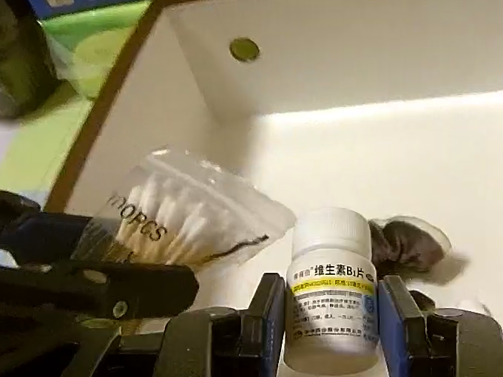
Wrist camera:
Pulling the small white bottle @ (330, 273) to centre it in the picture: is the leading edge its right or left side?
left

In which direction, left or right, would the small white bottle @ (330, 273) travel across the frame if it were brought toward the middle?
left

